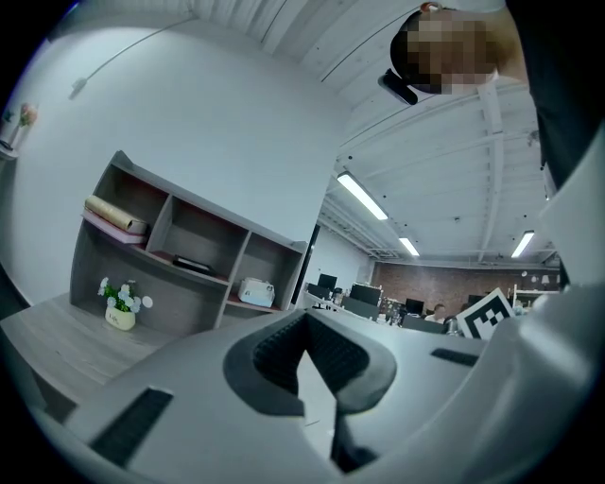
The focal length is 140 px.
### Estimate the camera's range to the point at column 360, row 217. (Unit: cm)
311.8cm

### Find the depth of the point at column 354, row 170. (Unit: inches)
76.1in

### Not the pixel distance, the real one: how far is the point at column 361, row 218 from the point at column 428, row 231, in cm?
158.4cm

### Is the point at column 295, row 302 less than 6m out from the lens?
yes

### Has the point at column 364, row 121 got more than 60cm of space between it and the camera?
yes

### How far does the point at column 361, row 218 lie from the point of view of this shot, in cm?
315.0cm

